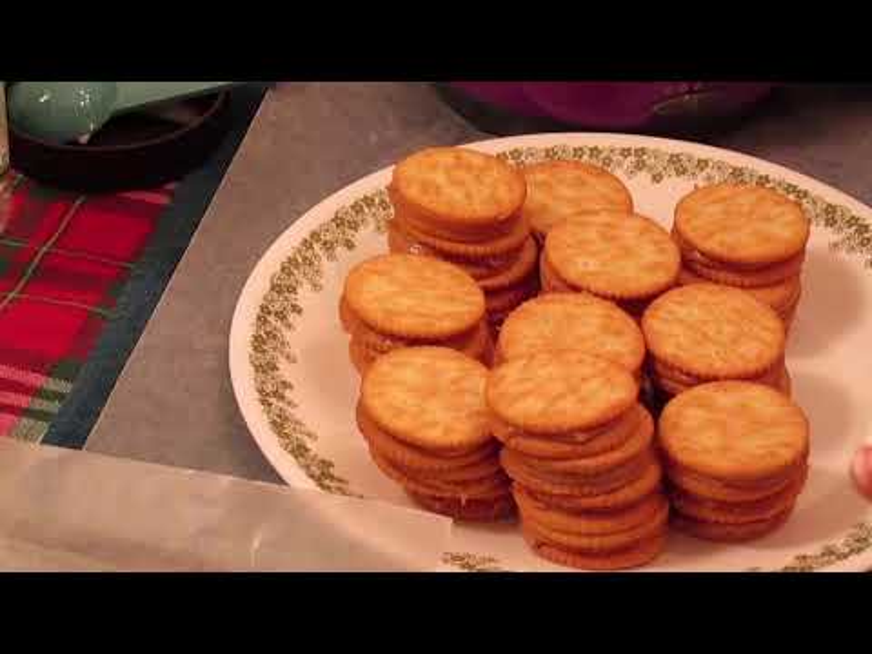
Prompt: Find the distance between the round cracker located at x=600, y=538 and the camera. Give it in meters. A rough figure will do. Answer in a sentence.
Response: The z-distance from the camera to the round cracker located at x=600, y=538 is 0.67 meters.

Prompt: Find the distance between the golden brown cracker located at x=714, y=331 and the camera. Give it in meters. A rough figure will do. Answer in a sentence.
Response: The z-distance from the camera to the golden brown cracker located at x=714, y=331 is 0.72 meters.

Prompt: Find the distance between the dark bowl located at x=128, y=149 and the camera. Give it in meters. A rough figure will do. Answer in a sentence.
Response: The z-distance from the camera to the dark bowl located at x=128, y=149 is 0.85 meters.

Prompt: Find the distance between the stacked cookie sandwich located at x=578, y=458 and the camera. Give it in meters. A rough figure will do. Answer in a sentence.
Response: The z-distance from the camera to the stacked cookie sandwich located at x=578, y=458 is 0.65 meters.

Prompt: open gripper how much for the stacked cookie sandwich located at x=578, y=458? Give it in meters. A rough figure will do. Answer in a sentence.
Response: The stacked cookie sandwich located at x=578, y=458 is approximately 0.05 meters in width.

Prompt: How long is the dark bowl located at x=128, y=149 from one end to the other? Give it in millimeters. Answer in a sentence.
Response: The span of the dark bowl located at x=128, y=149 along its longest direction is 87 millimeters.

